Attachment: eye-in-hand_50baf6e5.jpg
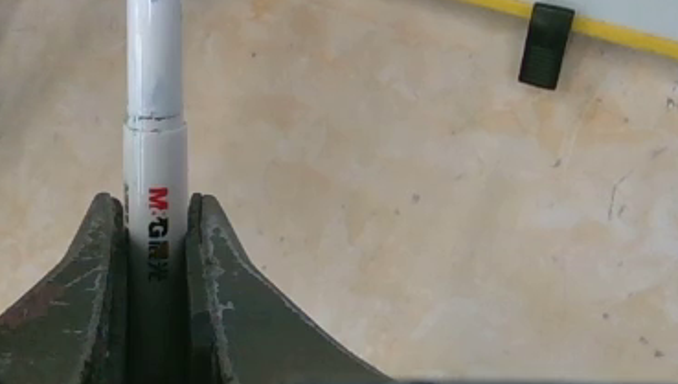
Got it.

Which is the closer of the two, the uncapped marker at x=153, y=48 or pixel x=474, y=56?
The uncapped marker at x=153, y=48, it seems.
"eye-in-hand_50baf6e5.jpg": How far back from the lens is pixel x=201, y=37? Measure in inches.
13.4 inches.
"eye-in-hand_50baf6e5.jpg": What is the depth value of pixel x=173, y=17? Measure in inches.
Somewhere near 4.4 inches.
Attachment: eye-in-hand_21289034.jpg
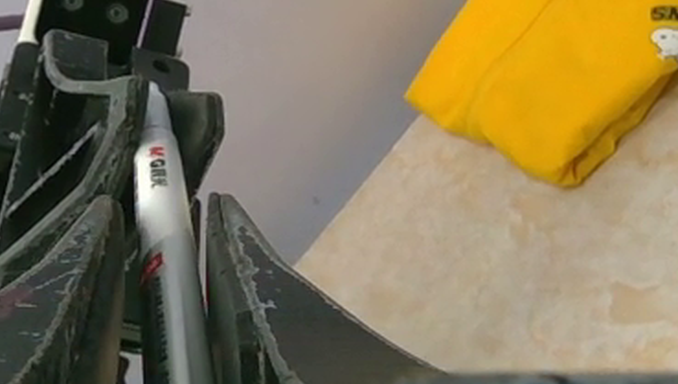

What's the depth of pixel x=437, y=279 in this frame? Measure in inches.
Approximately 25.8 inches.
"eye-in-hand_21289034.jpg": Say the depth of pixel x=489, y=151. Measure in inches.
Depth: 27.8 inches.
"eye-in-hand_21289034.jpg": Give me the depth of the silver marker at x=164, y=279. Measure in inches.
4.8 inches, roughly.
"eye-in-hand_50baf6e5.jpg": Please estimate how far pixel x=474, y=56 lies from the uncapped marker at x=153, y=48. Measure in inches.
roughly 8.6 inches
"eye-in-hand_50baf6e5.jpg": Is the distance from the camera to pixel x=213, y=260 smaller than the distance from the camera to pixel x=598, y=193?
Yes.
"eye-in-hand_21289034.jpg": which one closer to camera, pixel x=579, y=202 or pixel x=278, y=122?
Pixel x=579, y=202, I think.
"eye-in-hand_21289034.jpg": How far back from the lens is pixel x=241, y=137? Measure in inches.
The camera is 31.3 inches from pixel x=241, y=137.
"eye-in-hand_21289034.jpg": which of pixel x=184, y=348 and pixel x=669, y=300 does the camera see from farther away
My answer is pixel x=669, y=300.
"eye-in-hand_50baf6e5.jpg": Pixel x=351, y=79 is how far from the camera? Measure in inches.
12.7 inches, roughly.
